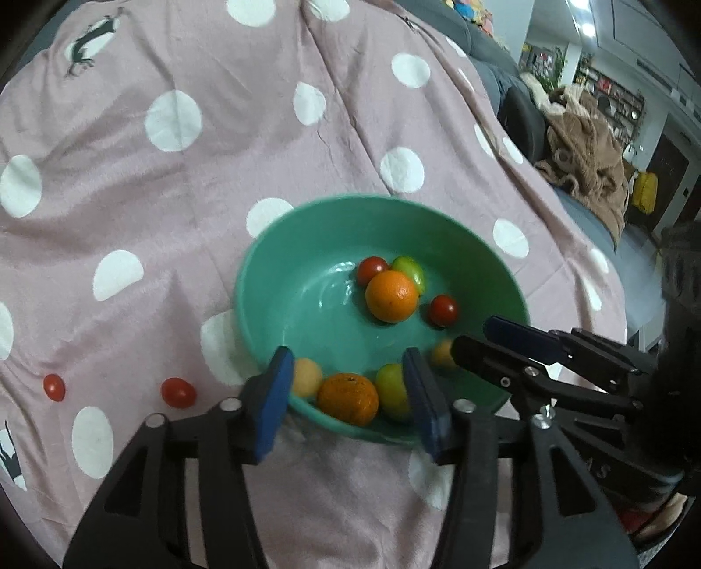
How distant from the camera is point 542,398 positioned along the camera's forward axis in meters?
0.079

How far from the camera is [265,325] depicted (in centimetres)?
18.3

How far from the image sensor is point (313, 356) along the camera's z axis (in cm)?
20.8

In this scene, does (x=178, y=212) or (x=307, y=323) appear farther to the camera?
(x=178, y=212)

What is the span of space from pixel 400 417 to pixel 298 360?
0.080 m

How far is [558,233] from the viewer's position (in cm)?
35.5

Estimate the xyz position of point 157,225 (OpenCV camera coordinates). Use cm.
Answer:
(-21.9, -6.9, 24.2)

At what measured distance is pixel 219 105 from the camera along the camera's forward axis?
0.228 meters

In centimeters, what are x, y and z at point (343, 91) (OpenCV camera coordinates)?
(-1.1, -29.1, 32.5)

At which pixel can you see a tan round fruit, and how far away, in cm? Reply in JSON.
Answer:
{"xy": [306, 377], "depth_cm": 16.3}

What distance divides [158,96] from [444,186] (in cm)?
39.1

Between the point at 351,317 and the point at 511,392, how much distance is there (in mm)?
160

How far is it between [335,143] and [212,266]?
9.70 inches

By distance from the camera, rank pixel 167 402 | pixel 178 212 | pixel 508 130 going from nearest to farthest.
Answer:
1. pixel 167 402
2. pixel 178 212
3. pixel 508 130

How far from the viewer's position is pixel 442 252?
24.8 cm

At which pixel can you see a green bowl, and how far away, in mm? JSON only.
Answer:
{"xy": [272, 280], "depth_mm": 197}

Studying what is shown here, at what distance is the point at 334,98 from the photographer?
1.088ft

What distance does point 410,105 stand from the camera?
13.43 inches

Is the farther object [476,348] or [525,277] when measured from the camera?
[525,277]

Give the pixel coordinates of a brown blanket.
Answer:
(587, 162)
